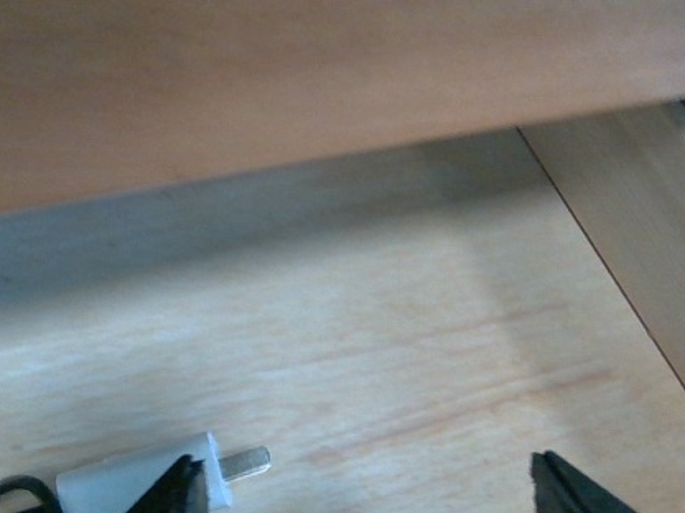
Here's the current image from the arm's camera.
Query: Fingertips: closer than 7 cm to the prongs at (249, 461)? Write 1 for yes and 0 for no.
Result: 0
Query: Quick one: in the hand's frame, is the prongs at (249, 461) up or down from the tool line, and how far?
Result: 9.3 cm down
